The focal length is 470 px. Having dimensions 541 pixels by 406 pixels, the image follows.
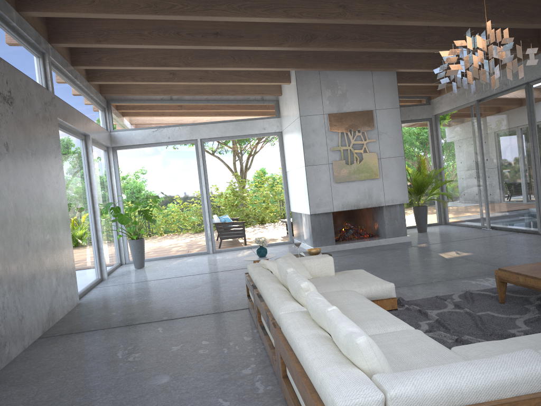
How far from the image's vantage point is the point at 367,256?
8167 mm

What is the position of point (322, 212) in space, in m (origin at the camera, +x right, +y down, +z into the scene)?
(1.01, 0.18, 9.15)

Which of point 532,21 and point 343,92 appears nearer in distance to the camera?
point 532,21

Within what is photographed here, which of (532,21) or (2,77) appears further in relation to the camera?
(532,21)

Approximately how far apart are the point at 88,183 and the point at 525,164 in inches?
318

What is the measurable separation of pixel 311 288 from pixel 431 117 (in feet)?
31.5

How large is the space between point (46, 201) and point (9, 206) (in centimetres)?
113

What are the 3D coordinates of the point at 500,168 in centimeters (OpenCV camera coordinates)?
(465, -69, 949)

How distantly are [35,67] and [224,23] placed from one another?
8.96 feet

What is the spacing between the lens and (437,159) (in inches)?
460

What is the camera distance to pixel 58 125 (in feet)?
22.9

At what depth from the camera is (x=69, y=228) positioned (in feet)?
21.9

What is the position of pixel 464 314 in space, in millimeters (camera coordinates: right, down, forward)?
(1759, 1015, 4255)

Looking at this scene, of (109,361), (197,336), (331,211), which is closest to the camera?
(109,361)

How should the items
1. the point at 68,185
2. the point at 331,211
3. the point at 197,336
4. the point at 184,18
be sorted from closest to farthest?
1. the point at 197,336
2. the point at 184,18
3. the point at 68,185
4. the point at 331,211

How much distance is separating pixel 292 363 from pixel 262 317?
5.35 feet

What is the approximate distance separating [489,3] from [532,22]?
0.69 metres

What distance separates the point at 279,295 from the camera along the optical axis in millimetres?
3501

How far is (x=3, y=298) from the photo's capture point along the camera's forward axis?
435 centimetres

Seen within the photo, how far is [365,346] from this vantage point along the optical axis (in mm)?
1991

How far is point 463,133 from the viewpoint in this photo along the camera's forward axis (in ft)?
34.4

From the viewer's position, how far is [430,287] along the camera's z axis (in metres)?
5.46

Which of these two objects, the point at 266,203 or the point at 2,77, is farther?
the point at 266,203
